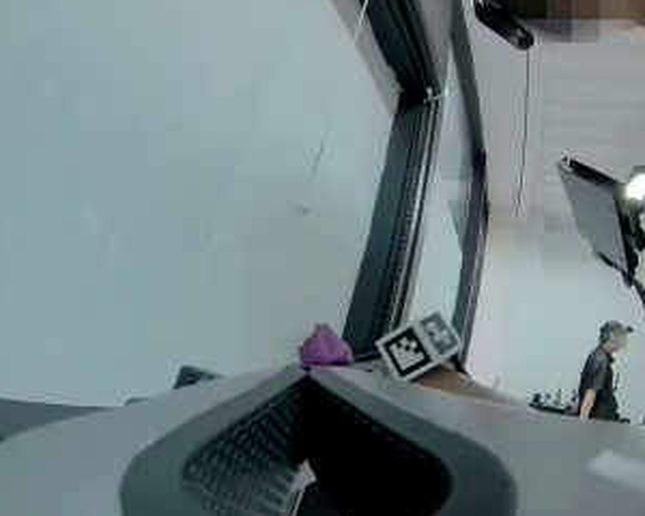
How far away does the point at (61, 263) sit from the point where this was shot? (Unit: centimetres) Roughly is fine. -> About 21 cm from the camera.
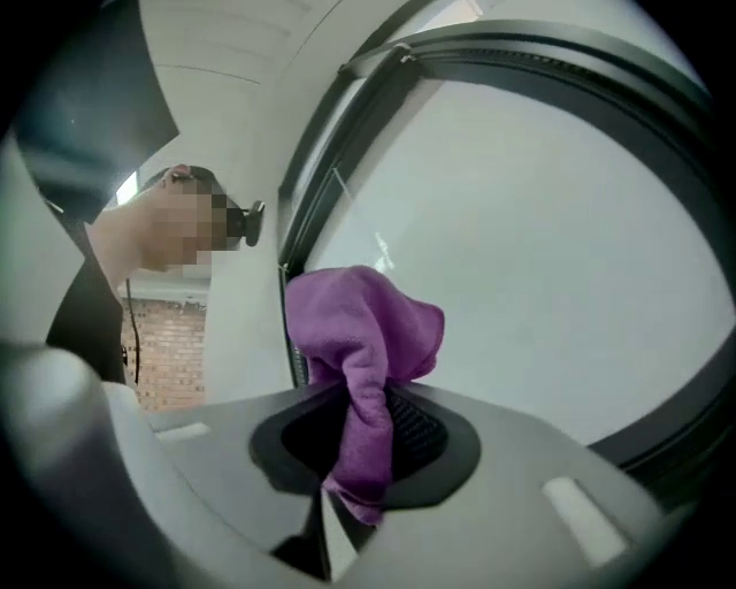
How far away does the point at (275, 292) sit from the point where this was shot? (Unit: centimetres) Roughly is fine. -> About 68 cm from the camera.
